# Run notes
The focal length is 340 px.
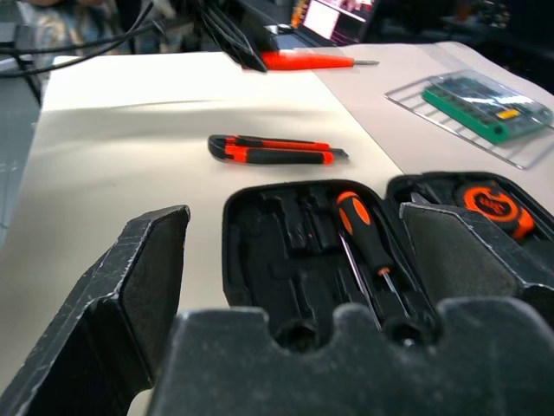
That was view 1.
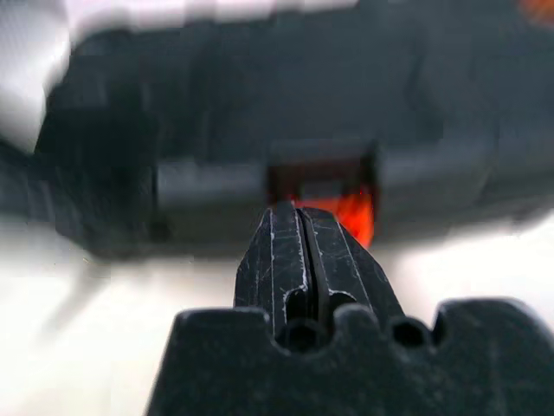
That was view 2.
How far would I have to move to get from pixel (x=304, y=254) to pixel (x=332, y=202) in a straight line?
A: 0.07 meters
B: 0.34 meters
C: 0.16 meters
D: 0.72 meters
A
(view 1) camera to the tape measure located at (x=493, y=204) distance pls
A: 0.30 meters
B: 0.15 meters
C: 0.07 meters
A
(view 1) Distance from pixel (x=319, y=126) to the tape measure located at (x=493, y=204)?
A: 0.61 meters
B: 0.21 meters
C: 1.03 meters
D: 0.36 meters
B
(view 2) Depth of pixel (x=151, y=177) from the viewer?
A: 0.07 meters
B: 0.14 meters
B
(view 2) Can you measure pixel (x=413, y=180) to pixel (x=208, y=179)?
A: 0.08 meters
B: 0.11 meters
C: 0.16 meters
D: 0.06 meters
A
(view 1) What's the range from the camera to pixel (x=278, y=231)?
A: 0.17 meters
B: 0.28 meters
B
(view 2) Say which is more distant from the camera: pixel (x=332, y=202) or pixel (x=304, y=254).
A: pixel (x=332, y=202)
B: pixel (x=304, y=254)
A
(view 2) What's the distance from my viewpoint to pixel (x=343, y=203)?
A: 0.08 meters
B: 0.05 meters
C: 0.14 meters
C
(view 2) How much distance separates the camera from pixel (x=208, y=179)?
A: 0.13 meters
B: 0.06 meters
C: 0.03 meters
A
